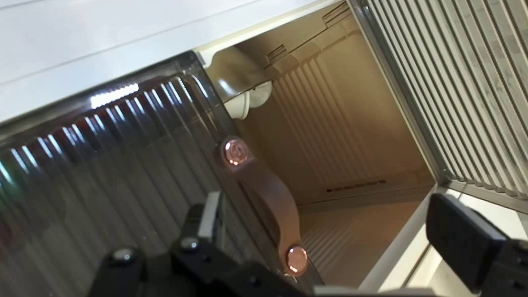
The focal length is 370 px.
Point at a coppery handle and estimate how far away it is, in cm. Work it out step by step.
Location: (248, 171)
Endpoints: (232, 136), (307, 265)
Size in the image = √((307 - 232)² + (265 - 136)²) = 149 px
Real size ≈ 9.3 cm
Depth = focal length · real size / size in the image = 370 · 9.3 / 149 = 23.1 cm
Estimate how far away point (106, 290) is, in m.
0.094
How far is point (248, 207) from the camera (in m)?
0.222
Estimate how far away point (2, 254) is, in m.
0.155
